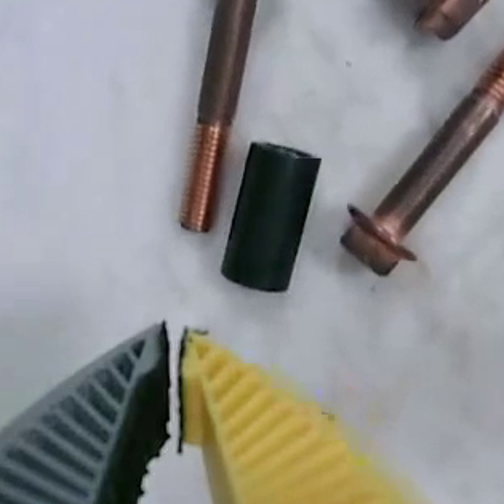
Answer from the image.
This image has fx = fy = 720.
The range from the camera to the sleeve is 7 inches.
